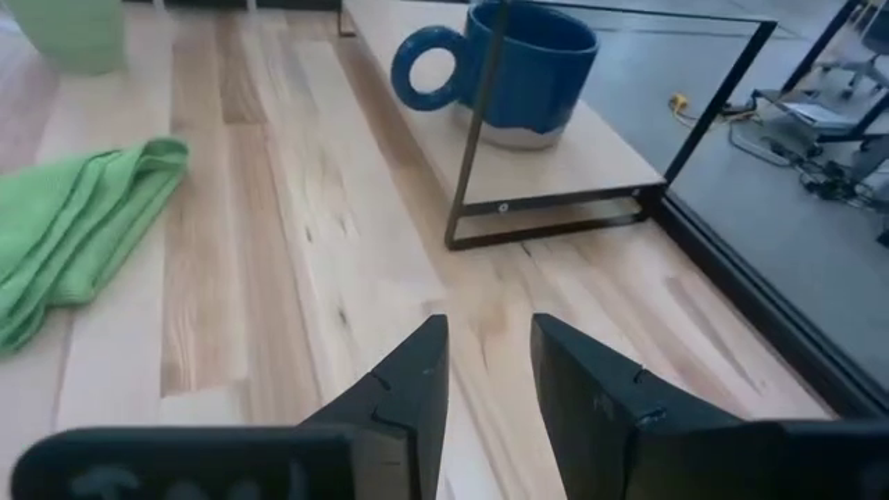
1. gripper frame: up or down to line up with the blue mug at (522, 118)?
Up
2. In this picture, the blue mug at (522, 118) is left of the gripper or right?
Right
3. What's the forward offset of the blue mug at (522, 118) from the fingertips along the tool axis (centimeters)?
27.4 centimeters
